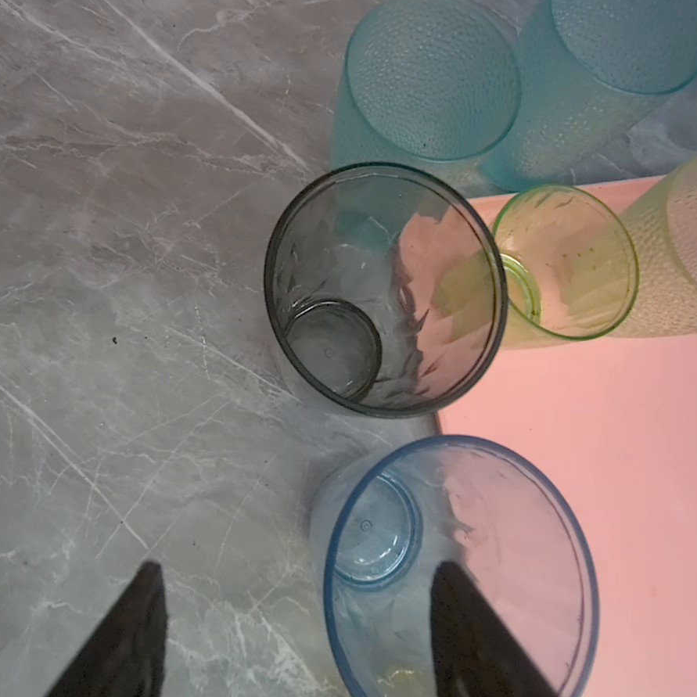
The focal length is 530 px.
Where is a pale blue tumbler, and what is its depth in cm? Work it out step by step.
Location: (609, 51)
Opposite edges: (519, 38), (645, 115)
Apparent span = √((645 − 519)² + (115 − 38)²) = 148 px
Real span ≈ 6.9 cm
Depth = focal length × real span / apparent span = 530 × 6.9 / 148 = 24.7 cm
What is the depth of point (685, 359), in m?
0.327
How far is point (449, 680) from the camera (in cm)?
8.4
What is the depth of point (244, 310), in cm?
31.1
